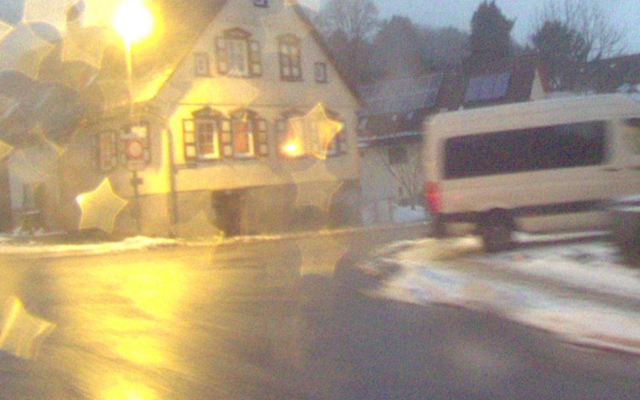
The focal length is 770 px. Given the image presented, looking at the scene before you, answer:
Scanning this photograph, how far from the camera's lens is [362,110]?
30.2 m

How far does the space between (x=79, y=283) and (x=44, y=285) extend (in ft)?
1.75

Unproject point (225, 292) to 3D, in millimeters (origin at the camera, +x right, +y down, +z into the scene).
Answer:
(-1353, 1296, 11175)

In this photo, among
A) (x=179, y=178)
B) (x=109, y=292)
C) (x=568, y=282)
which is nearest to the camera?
(x=568, y=282)

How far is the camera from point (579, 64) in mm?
58725

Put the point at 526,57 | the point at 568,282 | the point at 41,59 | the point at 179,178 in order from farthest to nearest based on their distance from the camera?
the point at 526,57
the point at 41,59
the point at 179,178
the point at 568,282

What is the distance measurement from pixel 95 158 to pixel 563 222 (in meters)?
18.8

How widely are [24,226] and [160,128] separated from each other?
7939mm

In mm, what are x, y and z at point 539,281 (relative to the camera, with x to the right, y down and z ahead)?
(2953, 1058, 10217)

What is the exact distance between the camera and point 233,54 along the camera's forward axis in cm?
2658

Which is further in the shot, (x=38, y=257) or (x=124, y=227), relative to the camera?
(x=124, y=227)

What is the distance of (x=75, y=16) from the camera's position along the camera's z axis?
35.4 m

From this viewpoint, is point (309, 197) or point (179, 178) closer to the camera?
point (179, 178)

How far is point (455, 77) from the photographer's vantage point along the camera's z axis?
187ft

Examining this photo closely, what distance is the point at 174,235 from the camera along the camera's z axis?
24331mm

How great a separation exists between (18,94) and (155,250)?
20414 millimetres

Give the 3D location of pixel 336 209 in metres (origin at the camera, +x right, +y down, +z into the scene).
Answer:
(0.67, 0.34, 29.15)

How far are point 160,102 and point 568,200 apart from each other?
14.6m

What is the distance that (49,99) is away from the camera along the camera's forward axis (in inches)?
1311

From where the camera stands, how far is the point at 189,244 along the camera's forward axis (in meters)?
24.7

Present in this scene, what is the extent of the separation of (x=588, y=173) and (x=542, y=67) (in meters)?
43.7

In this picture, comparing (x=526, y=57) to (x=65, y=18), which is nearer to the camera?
(x=65, y=18)

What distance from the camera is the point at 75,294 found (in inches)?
450
